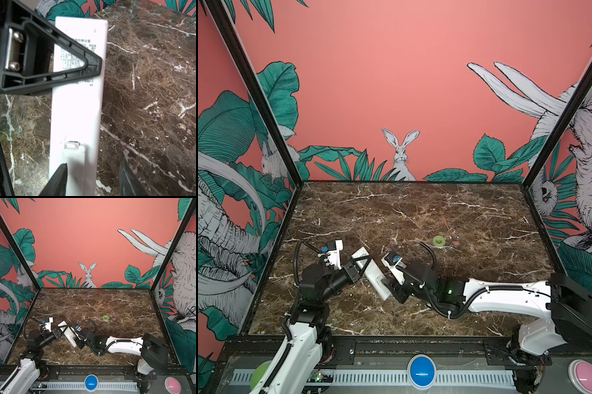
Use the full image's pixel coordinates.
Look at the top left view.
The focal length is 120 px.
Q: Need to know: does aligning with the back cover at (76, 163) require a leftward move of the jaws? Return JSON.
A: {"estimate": true}
